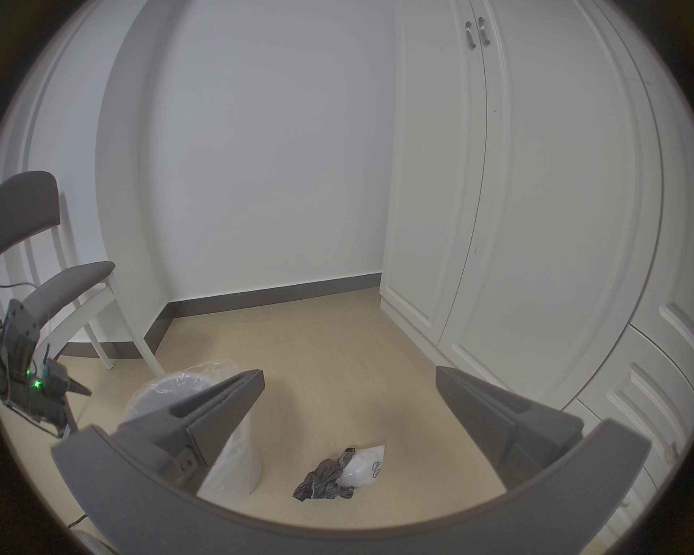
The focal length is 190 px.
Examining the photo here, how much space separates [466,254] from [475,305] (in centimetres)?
13.8

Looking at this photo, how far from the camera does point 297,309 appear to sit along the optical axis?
2.988ft

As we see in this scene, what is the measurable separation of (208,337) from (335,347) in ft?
1.818

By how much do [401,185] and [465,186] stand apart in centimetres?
28.6

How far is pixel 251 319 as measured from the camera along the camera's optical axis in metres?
0.813

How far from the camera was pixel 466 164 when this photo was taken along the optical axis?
1.268 feet

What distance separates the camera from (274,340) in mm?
709

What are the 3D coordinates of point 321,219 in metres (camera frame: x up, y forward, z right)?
(0.278, 0.864, -0.119)

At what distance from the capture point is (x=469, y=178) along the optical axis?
0.390 meters

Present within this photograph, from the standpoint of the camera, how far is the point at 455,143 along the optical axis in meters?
0.397

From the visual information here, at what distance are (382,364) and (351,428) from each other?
10.20 inches

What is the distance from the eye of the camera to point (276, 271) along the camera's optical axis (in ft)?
2.892

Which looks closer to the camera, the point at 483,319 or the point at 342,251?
the point at 483,319

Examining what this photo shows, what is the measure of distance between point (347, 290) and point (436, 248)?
0.631 m

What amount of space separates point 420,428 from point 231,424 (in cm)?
56.0

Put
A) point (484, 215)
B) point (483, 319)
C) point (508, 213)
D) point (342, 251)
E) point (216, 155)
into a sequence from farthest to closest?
point (342, 251) > point (216, 155) > point (483, 319) > point (484, 215) > point (508, 213)

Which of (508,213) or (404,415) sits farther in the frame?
(404,415)

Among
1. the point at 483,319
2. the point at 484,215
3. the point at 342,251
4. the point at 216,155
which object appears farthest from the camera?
the point at 342,251

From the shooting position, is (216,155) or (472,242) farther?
(216,155)

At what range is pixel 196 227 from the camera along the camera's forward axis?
653 mm

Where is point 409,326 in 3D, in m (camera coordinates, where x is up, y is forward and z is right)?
(-0.197, 0.739, 0.258)

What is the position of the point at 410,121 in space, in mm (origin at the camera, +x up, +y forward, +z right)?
(553, 522, 223)

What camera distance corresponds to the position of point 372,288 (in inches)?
45.49
